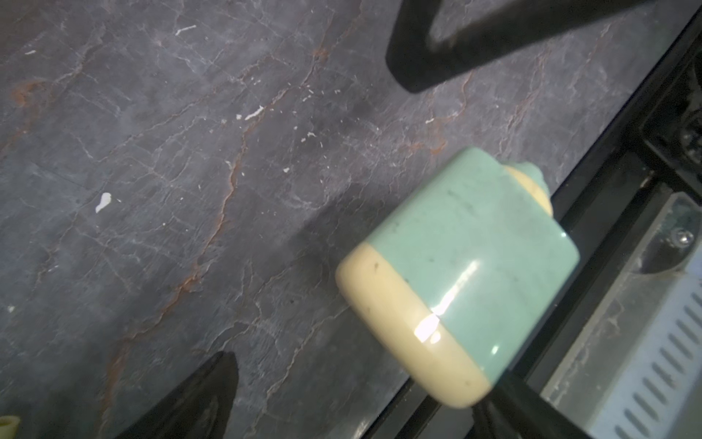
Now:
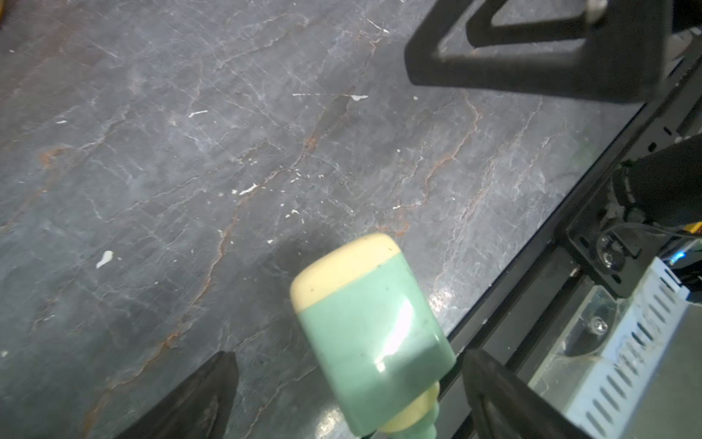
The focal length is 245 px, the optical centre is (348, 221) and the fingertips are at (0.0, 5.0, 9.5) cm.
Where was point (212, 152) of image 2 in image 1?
[207, 73]
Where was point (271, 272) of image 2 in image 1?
[291, 204]
